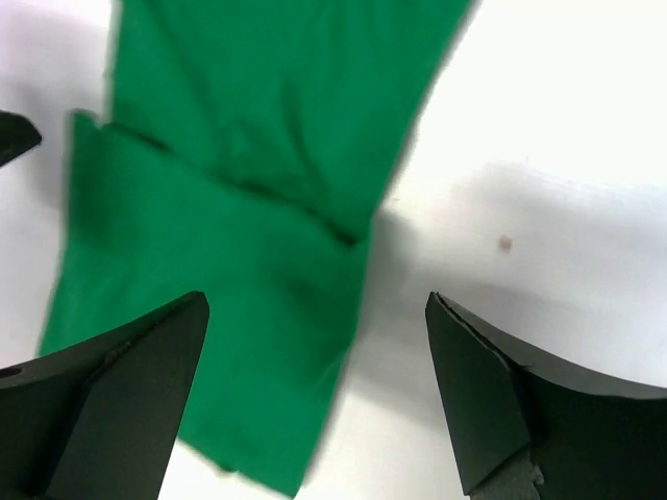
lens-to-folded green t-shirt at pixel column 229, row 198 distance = 0.23 m
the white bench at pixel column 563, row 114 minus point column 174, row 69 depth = -0.06 m
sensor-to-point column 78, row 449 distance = 0.07 m
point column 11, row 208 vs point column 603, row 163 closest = Point column 603, row 163
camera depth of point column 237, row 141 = 0.22 m
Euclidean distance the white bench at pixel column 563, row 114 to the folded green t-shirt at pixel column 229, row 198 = 0.17 m
